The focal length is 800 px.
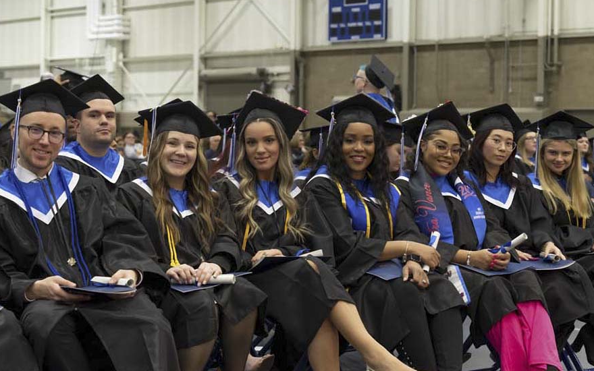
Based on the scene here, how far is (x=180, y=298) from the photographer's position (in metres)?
3.39

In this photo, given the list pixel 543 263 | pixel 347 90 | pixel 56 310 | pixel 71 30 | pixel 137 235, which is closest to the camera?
pixel 56 310

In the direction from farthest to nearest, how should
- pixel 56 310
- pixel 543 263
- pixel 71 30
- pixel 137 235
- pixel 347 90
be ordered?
pixel 71 30 > pixel 347 90 > pixel 543 263 > pixel 137 235 > pixel 56 310

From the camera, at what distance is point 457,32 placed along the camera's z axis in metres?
13.8

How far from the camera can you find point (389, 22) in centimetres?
1433

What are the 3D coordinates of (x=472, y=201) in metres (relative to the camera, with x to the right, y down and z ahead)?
(0.97, 0.09, 4.45)

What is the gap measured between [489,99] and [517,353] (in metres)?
10.3

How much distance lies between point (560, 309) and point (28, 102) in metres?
2.74

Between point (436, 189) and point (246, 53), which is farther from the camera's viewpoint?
point (246, 53)

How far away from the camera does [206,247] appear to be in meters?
3.79

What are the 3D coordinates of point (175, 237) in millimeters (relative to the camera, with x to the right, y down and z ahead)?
(-560, 239, 3718)

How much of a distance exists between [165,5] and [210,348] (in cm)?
1410

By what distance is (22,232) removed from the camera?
10.7ft

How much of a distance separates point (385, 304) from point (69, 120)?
2.48m

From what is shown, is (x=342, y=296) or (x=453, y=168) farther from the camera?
(x=453, y=168)

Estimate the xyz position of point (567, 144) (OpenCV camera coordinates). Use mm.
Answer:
(1640, -252, 4875)

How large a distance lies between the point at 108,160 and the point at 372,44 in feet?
33.5

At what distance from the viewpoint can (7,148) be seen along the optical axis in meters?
5.53

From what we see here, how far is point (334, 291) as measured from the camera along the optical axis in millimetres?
3546

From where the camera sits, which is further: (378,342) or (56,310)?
(378,342)

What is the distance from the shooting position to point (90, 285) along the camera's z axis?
3.33 metres

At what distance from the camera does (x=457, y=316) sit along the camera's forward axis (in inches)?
147

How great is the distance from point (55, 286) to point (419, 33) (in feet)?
39.0
